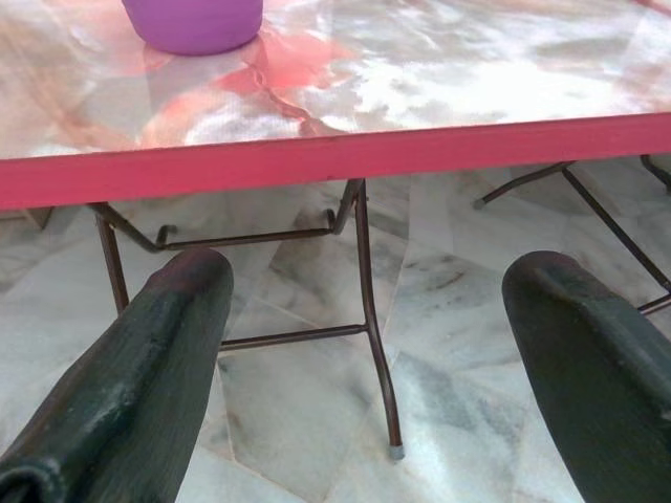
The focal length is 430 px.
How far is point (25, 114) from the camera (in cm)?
15.9
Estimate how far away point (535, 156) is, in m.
0.176
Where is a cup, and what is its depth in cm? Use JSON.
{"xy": [194, 24], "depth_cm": 17.8}
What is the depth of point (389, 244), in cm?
106.7
